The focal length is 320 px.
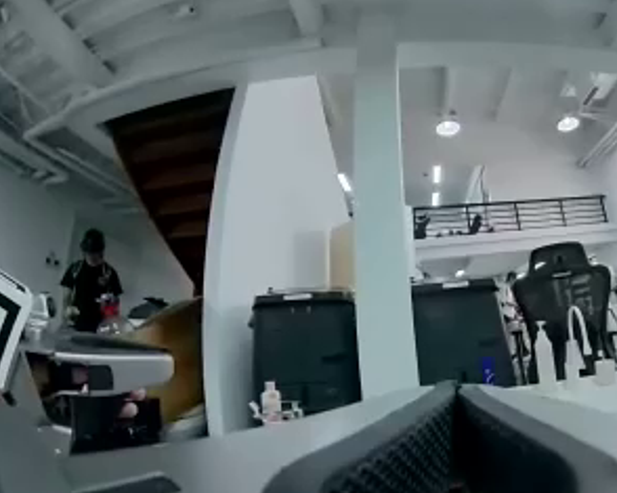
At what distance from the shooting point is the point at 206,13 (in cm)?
186.5

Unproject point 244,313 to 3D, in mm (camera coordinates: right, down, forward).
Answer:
(-384, 389, 1996)

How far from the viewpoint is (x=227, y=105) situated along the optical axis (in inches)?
91.15

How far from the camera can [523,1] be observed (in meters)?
1.290

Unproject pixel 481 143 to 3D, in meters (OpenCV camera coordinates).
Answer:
(4.097, -2.608, 6.790)

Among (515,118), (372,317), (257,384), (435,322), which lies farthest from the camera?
(515,118)

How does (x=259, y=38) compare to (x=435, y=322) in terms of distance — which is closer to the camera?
(x=435, y=322)

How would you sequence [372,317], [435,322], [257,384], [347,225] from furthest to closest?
1. [347,225]
2. [257,384]
3. [435,322]
4. [372,317]

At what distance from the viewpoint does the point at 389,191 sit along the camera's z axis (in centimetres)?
135.7

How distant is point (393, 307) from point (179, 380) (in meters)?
1.417

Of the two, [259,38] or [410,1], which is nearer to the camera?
[410,1]

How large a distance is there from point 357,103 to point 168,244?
9.133 feet

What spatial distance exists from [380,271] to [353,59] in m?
1.332

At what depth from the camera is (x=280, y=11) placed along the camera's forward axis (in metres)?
1.815

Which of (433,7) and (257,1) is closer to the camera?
(433,7)

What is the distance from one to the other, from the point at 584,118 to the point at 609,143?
94.7 centimetres

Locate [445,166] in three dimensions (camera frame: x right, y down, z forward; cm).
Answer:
(321.5, -197.2, 709.1)

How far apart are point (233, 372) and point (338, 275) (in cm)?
174.5

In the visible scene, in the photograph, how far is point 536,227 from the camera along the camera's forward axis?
586.0cm

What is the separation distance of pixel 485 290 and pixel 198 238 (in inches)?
111.84

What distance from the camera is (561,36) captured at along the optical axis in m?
1.286

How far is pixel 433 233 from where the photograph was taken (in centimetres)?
686.1

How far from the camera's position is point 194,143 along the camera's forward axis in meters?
2.720
